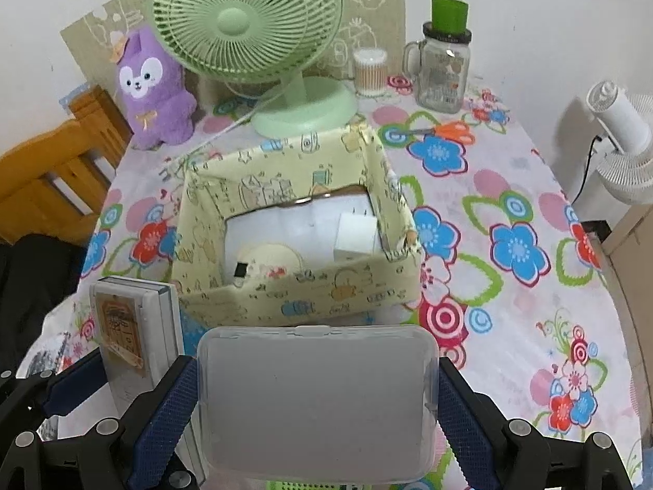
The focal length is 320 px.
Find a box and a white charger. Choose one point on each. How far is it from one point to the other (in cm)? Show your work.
Box: at (283, 171), depth: about 32.6 cm
White charger: at (358, 230), depth: about 32.0 cm
Difference across the image: about 10.0 cm
Depth difference = 32.6 - 32.0 = 0.6 cm
Total distance = sqrt(difference across the image^2 + depth difference^2) = sqrt(10.0^2 + 0.6^2) = 10.0 cm
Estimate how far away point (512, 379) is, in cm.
25.7
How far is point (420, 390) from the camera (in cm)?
9.9
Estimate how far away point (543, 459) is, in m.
0.053
